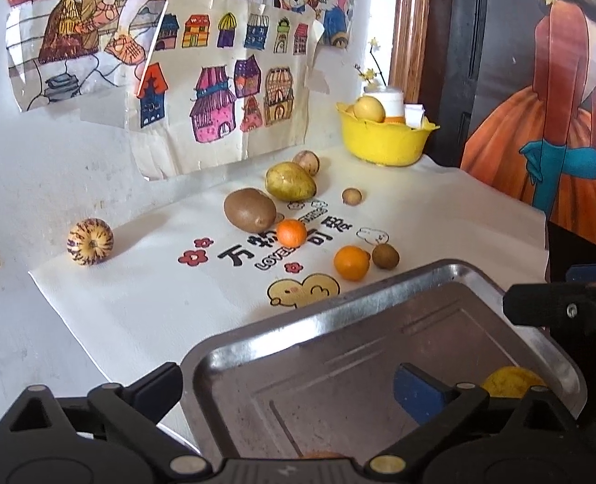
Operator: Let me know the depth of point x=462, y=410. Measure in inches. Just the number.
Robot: 3.1
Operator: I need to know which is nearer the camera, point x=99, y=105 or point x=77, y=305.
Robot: point x=77, y=305
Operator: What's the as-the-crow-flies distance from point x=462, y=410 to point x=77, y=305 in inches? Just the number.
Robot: 12.6
